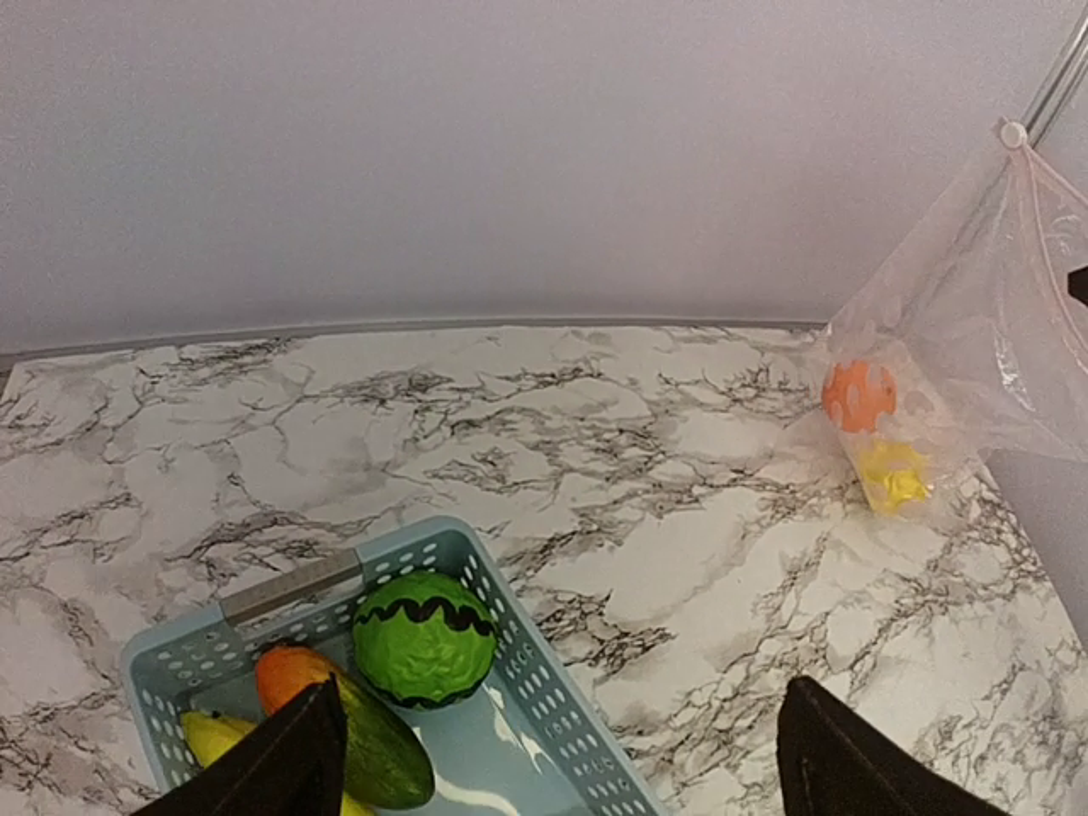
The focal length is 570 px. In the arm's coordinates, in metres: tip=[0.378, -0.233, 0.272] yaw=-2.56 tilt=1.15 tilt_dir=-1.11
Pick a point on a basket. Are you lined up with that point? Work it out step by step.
Basket: pixel (541, 757)
Where the gripper would land if lowered vertically: (450, 790)
Gap right in the image ~ 0.055 m
Gap up in the image ~ 0.025 m
Image right, in the arm's axes = (cos(yaw), sin(yaw)) = (cos(-2.56), sin(-2.56)) = (-0.836, -0.549)
Image up, in the arm's axes = (-sin(yaw), cos(yaw)) = (0.549, -0.836)
Move = gap right * image right + gap up * image up = 0.055 * (-0.836, -0.549) + 0.025 * (0.549, -0.836) = (-0.032, -0.051) m
Target = tip + move = (0.378, -0.233) + (-0.032, -0.051) = (0.346, -0.284) m
Length of the move = sqrt((-0.032)**2 + (-0.051)**2) = 0.060 m
Lined up (within 0.02 m)? 0.060 >= 0.02, so no
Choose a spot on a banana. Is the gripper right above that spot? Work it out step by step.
Banana: pixel (213, 735)
Where the gripper would land if lowered vertically: (450, 790)
Gap right in the image ~ -0.130 m
Gap up in the image ~ 0.005 m
Image right, in the arm's axes = (cos(yaw), sin(yaw)) = (cos(-2.56), sin(-2.56)) = (-0.836, -0.549)
Image up, in the arm's axes = (-sin(yaw), cos(yaw)) = (0.549, -0.836)
Move = gap right * image right + gap up * image up = -0.130 * (-0.836, -0.549) + 0.005 * (0.549, -0.836) = (0.111, 0.067) m
Target = tip + move = (0.378, -0.233) + (0.111, 0.067) = (0.489, -0.166) m
Length of the move = sqrt(0.111**2 + 0.067**2) = 0.130 m
Lined up (within 0.02 m)? 0.130 >= 0.02, so no
